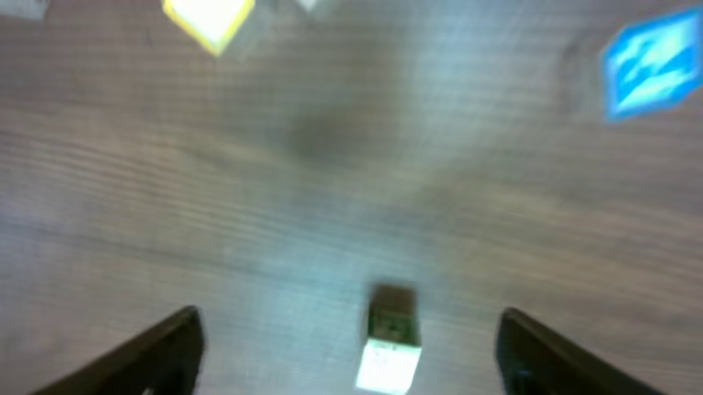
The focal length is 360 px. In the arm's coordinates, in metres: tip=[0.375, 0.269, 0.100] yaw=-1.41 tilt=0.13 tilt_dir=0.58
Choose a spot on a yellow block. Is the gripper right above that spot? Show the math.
Yellow block: at (211, 20)
Where the gripper would land: (359, 200)
Offset right in the image ≈ -0.060 m
Offset up in the image ≈ 0.086 m
Image right, in the arm's axes = (cos(yaw), sin(yaw)) = (cos(-1.41), sin(-1.41)) = (0.160, -0.987)
Image up, in the arm's axes = (-sin(yaw), cos(yaw)) = (0.987, 0.160)
Move = offset right × image right + offset up × image up = -0.060 × (0.160, -0.987) + 0.086 × (0.987, 0.160) = (0.075, 0.073) m
New position = tip + move = (0.375, 0.269) + (0.075, 0.073) = (0.450, 0.342) m
Length of the move = √(0.075² + 0.073²) = 0.105 m
Lined up (within 0.02 m)? 0.105 ≥ 0.02, so no
